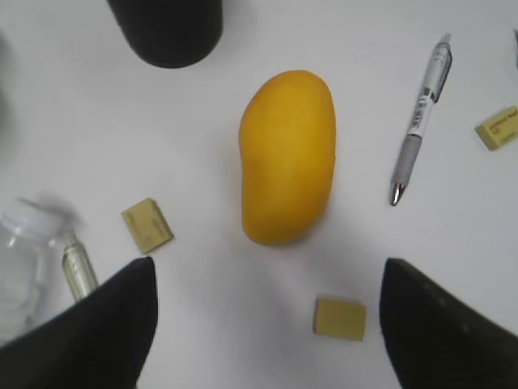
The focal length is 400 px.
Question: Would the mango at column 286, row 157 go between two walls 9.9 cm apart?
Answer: yep

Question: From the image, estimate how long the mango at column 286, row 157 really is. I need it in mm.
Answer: 112 mm, roughly.

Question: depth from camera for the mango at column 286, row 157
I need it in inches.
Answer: That's 9.3 in.

